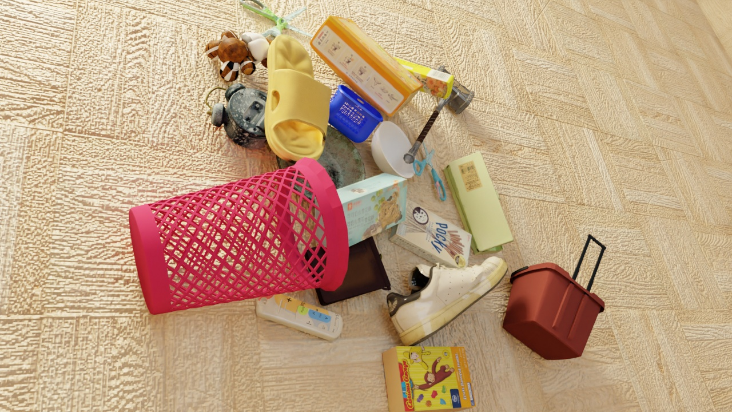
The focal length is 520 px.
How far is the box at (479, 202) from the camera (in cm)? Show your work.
Opposite edges: (462, 157), (496, 251)
True size across the line of sight ≈ 19.1 cm
Apparent size = √((496 - 462)² + (251 - 157)²) = 100 px
Depth = focal length × true size / apparent size = 520 × 19.1 / 100 = 99.3 cm
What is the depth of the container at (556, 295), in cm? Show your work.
Opposite edges: (590, 234), (546, 359)
True size across the line of sight ≈ 23.7 cm
Apparent size = √((590 - 546)² + (359 - 234)²) = 133 px
Depth = focal length × true size / apparent size = 520 × 23.7 / 133 = 92.7 cm
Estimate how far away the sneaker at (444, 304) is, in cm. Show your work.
Opposite edges: (400, 340), (504, 260)
True size across the line of sight ≈ 21.3 cm
Apparent size = √((504 - 400)² + (340 - 260)²) = 131 px
Depth = focal length × true size / apparent size = 520 × 21.3 / 131 = 84.5 cm
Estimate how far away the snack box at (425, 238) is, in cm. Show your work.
Opposite edges: (394, 226), (468, 265)
True size across the line of sight ≈ 14.5 cm
Apparent size = √((468 - 394)² + (265 - 226)²) = 84 px
Depth = focal length × true size / apparent size = 520 × 14.5 / 84 = 89.8 cm
